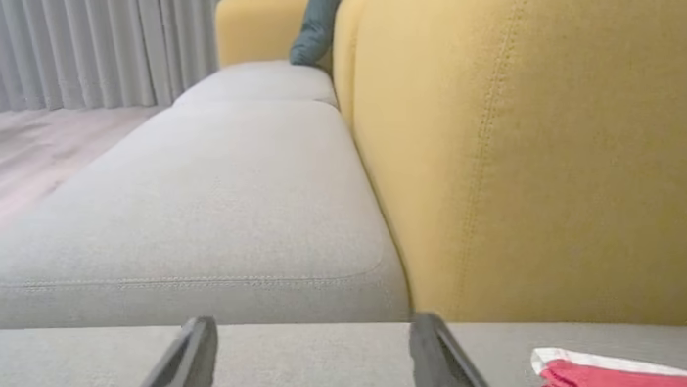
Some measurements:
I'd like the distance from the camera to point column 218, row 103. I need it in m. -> 1.46
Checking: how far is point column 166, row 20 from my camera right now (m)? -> 3.54
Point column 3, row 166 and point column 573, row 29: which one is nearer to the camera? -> point column 573, row 29
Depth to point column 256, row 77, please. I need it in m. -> 1.98
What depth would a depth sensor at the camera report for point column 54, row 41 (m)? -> 3.50
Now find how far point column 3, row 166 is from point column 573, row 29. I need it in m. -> 2.54
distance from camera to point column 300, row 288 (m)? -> 0.54
